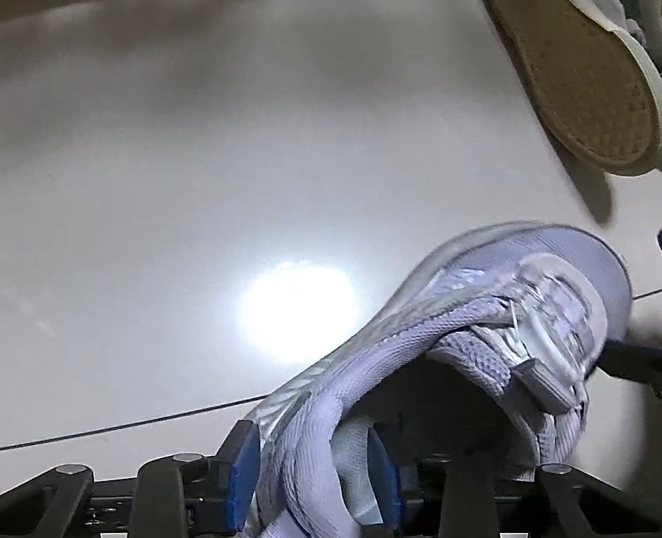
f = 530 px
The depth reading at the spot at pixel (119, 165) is 245 millimeters.
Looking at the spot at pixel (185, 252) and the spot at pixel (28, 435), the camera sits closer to the spot at pixel (28, 435).
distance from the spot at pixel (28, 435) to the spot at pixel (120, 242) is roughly 97 millimeters
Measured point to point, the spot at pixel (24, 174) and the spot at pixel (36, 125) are 31 millimeters apart.
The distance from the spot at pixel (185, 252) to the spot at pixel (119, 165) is 58 millimeters.
